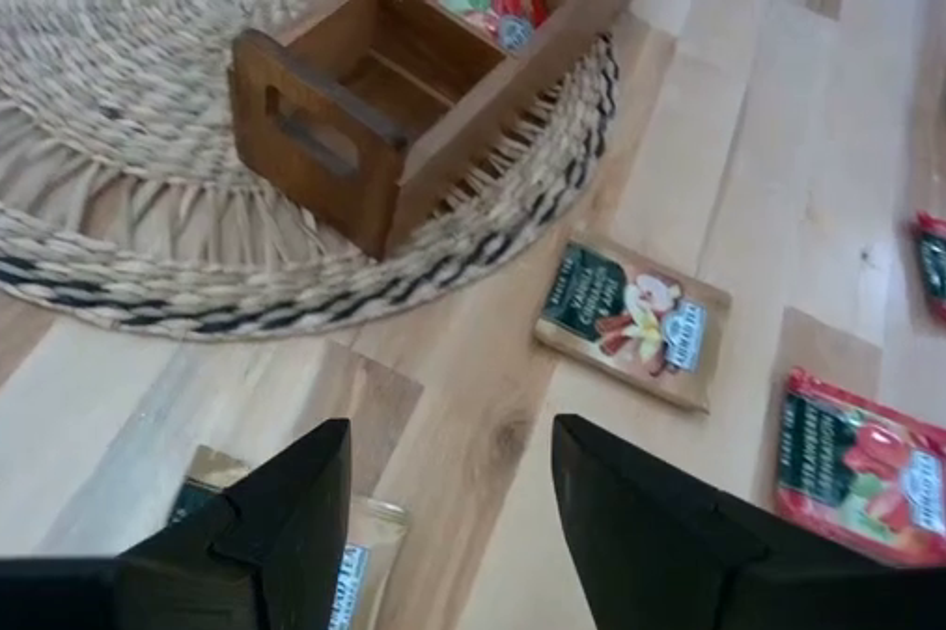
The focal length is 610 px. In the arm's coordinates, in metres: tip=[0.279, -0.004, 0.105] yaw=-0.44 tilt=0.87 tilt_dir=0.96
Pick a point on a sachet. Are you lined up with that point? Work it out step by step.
Sachet: at (359, 558)
Going straight down, the gripper lands at: (371, 551)
Gap right in the image ~ -0.004 m
Gap up in the image ~ -0.003 m
Image right, in the arm's axes = (cos(yaw), sin(yaw)) = (cos(-0.44), sin(-0.44)) = (0.905, -0.426)
Image up, in the arm's axes = (-sin(yaw), cos(yaw)) = (0.426, 0.905)
Move = gap right * image right + gap up * image up = -0.004 * (0.905, -0.426) + (-0.003) * (0.426, 0.905) = (-0.005, -0.001) m
New position = tip + move = (0.279, -0.004) + (-0.005, -0.001) = (0.274, -0.005) m
Distance to move = sqrt((-0.005)**2 + (-0.001)**2) = 0.005 m
Lined up (within 0.02 m)? 0.005 < 0.02, so yes
